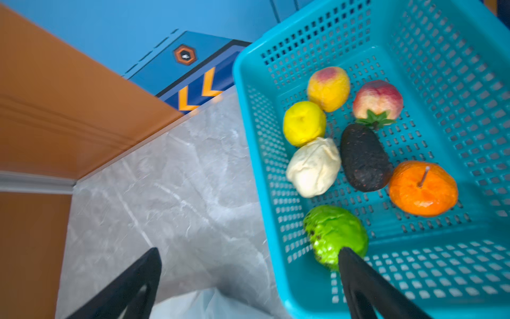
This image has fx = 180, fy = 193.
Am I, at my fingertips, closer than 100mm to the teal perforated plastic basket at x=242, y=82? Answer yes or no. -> no
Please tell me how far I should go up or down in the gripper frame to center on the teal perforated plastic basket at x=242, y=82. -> up: 55mm
